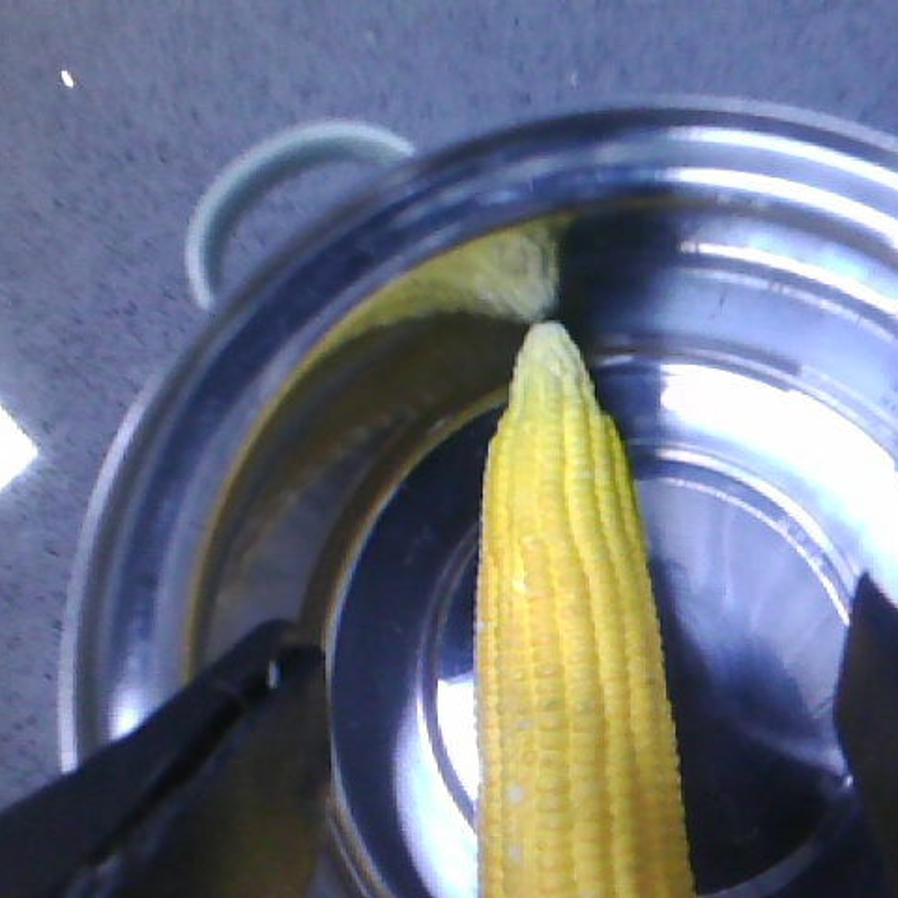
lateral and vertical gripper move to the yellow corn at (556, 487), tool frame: 5 mm to the left and 25 mm down
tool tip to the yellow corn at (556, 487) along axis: 115 mm
